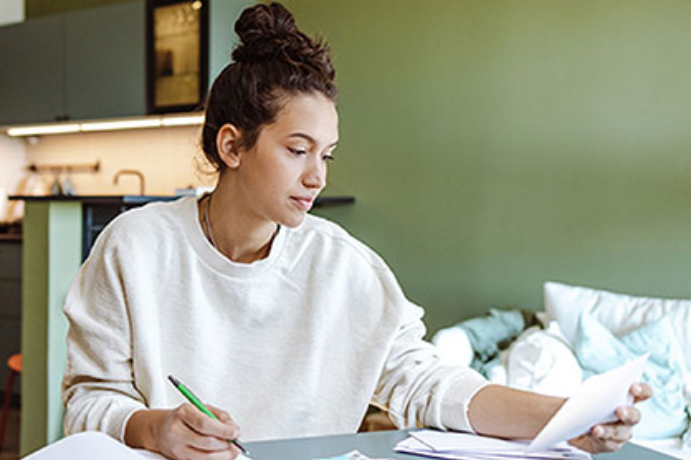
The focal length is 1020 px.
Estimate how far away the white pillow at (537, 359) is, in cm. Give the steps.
Edges: (500, 372), (583, 372)
Real size ≈ 23.6 cm
Size in the image = 583 - 500 = 83 px
Depth = focal length × real size / size in the image = 1020 × 23.6 / 83 = 290.0 cm
